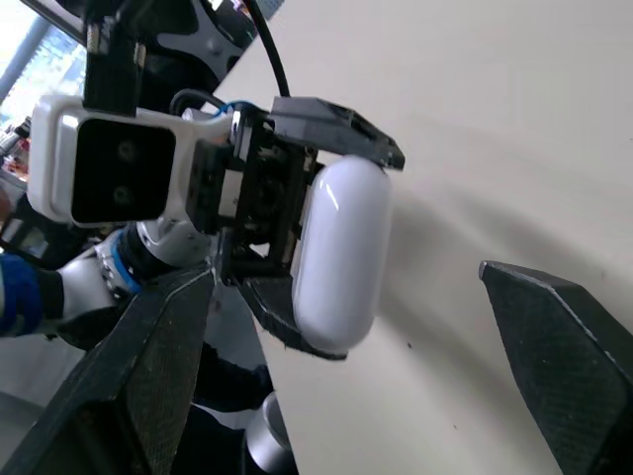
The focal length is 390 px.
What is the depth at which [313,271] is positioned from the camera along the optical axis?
9.6cm

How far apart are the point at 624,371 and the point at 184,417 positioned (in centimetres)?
7.9

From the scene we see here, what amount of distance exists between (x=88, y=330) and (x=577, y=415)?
0.364 m

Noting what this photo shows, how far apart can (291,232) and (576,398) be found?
131 mm

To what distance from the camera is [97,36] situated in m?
0.139

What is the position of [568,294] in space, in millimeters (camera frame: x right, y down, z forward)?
(48, 11, 72)

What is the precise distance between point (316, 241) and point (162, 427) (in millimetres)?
51

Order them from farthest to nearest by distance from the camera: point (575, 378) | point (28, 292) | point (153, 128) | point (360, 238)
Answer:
point (28, 292)
point (153, 128)
point (360, 238)
point (575, 378)

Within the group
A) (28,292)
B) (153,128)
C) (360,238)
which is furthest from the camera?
(28,292)

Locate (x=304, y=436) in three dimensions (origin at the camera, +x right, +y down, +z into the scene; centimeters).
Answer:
(-0.8, 11.8, 22.6)

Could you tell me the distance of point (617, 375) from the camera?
58 millimetres

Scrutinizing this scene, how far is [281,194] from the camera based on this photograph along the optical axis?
7.04 inches

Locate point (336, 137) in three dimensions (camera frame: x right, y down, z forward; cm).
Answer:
(0.6, -3.2, 12.0)

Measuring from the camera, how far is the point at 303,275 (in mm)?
99

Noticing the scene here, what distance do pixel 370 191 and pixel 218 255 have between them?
9.8cm

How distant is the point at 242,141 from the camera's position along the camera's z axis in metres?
0.164

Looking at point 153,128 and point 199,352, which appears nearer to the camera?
point 199,352

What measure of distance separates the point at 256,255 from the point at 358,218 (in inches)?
3.80

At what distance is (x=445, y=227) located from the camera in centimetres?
22.7

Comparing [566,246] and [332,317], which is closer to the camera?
[332,317]

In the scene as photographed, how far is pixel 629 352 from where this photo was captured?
0.061 metres

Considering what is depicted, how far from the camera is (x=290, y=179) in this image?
0.178m

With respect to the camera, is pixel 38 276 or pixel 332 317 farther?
pixel 38 276
